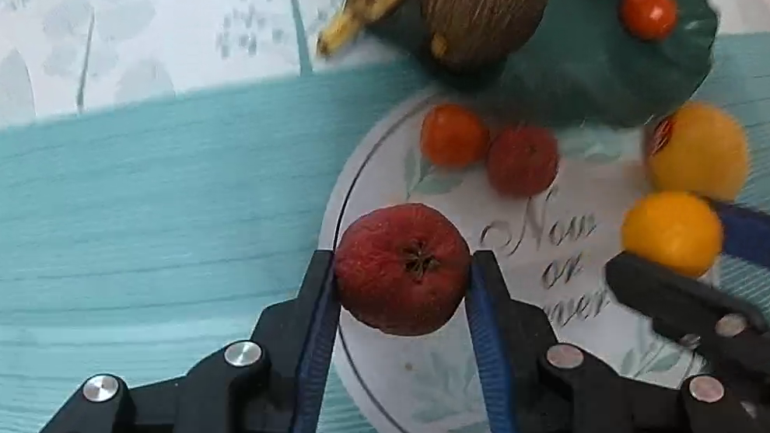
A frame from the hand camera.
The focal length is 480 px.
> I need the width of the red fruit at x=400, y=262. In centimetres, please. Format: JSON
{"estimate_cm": 3.2}
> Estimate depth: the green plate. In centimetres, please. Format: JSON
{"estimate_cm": 24.0}
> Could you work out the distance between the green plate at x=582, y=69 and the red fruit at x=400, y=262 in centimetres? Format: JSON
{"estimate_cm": 18.0}
